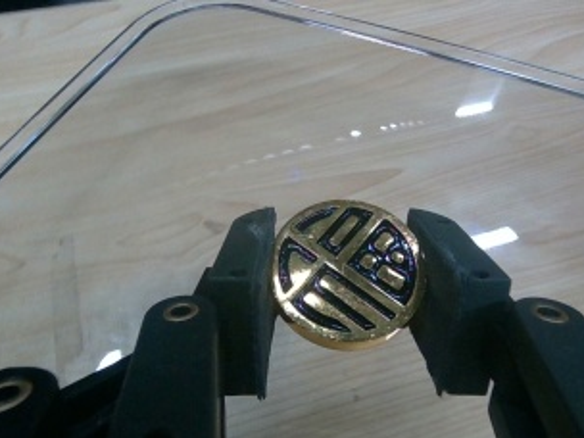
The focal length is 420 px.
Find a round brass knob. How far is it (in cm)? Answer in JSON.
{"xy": [348, 283], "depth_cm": 9.0}
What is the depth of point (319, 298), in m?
0.089
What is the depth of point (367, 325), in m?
0.086
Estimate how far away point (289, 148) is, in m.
0.209
